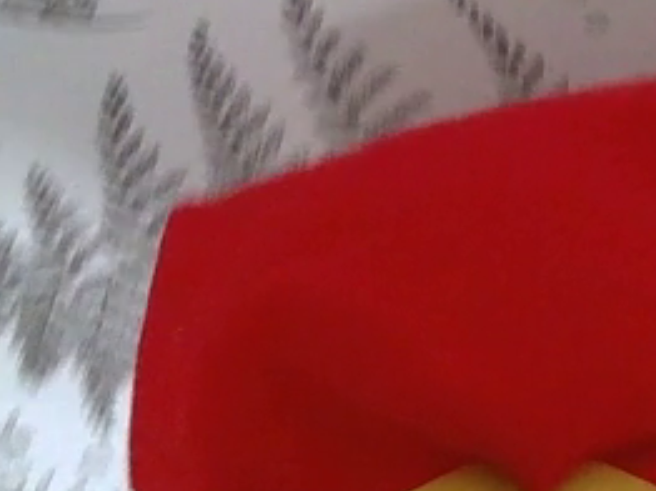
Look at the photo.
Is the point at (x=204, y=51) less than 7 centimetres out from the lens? No.
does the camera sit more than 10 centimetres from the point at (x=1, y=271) Yes.
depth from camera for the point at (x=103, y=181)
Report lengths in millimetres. The camera is separated from the point at (x=103, y=181) by 184 millimetres.
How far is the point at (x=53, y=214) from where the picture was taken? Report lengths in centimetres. The point at (x=53, y=214) appears at a camera distance of 18.4 centimetres.
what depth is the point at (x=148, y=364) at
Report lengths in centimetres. From the viewpoint of this photo, the point at (x=148, y=364) is 16.9 centimetres away.
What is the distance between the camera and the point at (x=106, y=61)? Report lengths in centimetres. Looking through the camera, the point at (x=106, y=61) is about 18.4 centimetres away.
